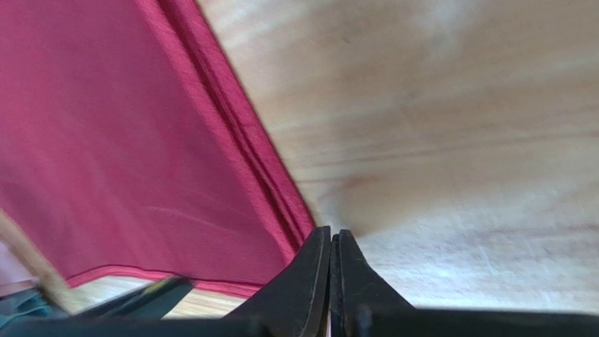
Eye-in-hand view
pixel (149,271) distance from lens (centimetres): 26.2
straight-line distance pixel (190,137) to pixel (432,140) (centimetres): 8.7
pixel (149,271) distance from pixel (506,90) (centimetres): 22.8
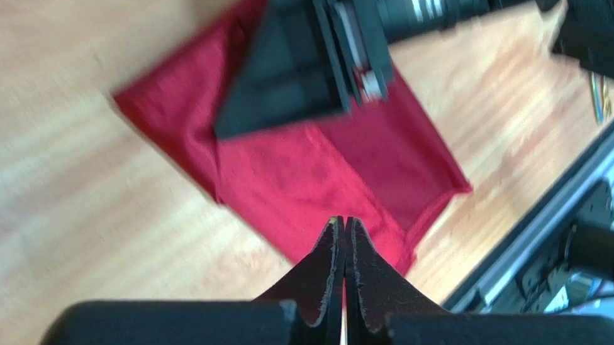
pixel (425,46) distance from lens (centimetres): 32.8
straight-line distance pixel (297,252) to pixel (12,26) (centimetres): 20.4
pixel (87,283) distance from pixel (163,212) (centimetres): 5.5
